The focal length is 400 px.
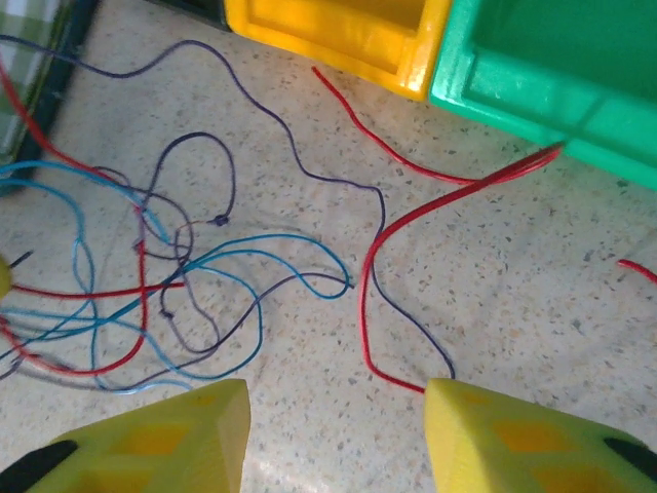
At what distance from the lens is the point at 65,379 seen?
0.883 feet

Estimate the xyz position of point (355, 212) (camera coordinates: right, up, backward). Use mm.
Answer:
(14, 21, -220)

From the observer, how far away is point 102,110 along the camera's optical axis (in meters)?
0.287

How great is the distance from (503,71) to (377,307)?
0.122 meters

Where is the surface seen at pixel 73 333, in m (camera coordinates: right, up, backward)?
(-0.175, -0.056, -0.272)

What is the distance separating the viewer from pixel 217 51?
0.854ft

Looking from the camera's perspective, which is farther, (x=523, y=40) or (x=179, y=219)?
(x=179, y=219)

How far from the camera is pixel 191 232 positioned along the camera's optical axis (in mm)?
251

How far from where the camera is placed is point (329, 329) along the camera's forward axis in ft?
0.712

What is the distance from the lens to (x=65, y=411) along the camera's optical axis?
26.6 centimetres

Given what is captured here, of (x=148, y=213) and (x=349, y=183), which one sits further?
(x=148, y=213)

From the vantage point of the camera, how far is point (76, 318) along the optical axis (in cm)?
27.3

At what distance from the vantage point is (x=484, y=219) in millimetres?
199

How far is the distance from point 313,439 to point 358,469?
0.091 feet

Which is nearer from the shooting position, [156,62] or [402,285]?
[402,285]

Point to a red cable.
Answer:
(375, 242)

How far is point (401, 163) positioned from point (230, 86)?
0.406 ft

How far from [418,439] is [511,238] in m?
0.108
